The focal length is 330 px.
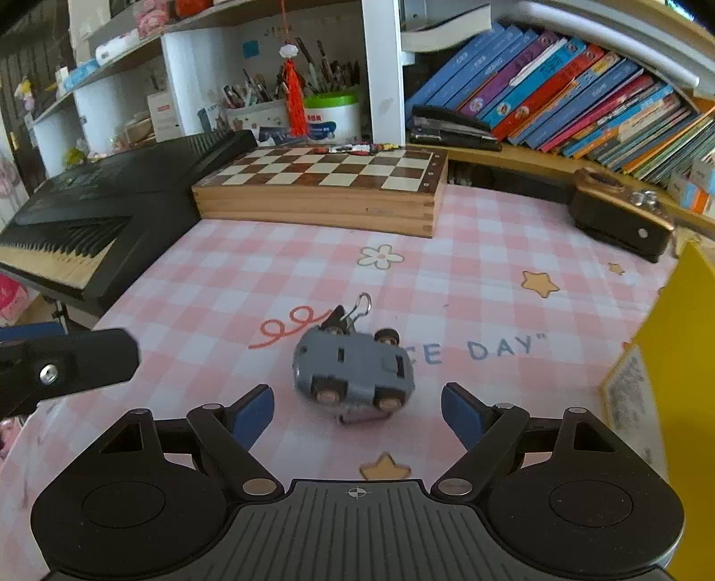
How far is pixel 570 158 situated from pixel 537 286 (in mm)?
298

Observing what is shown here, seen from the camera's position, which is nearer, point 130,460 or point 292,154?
point 130,460

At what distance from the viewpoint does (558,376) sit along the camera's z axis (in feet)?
0.619

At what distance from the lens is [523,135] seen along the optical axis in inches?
15.63

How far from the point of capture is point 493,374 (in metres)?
0.196

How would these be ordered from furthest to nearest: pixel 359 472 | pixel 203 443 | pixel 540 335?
pixel 540 335 → pixel 359 472 → pixel 203 443

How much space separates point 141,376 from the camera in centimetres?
20.9

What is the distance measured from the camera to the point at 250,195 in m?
0.335

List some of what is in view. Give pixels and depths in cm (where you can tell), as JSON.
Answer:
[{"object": "grey toy car", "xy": [352, 373], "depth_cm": 15.3}, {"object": "pink checked bench", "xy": [491, 233], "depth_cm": 31.3}, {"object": "black binder clip", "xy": [341, 317]}]

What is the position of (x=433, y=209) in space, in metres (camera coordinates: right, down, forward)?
(0.067, -0.090, 0.287)

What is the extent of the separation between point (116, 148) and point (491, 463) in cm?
102.2

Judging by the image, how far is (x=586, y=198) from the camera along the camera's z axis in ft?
0.931

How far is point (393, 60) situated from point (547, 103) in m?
0.228

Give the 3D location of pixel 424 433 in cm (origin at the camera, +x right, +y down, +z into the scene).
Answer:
(3.6, 6.9, 17.2)

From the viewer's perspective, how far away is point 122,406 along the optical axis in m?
0.190

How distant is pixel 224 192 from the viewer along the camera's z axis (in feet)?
1.127

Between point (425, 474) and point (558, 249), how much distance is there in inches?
10.20

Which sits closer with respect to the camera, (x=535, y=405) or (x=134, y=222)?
(x=535, y=405)
